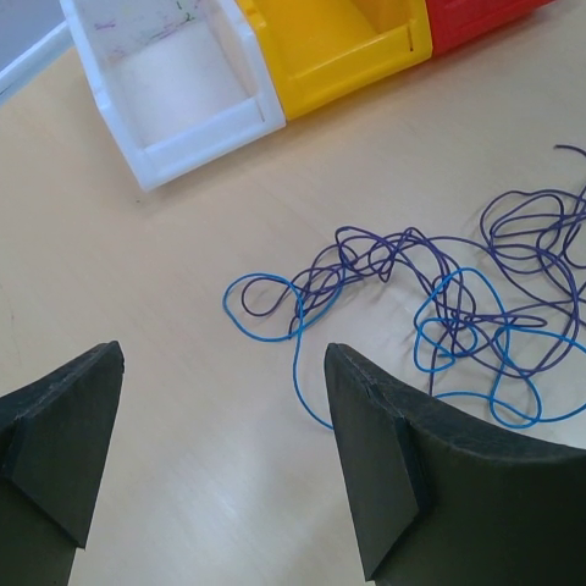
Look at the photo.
What's the sideways correction so the jaws line up with the white bin @ (178, 76)?
1) 48 mm left 2) 48 mm right
1)
Which direction, left or right, aligns the end effector with the yellow bin @ (390, 31)?
1) left 2) right
2)
